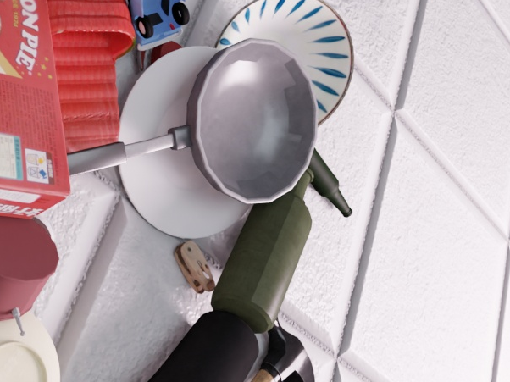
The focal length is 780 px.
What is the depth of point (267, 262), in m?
0.828
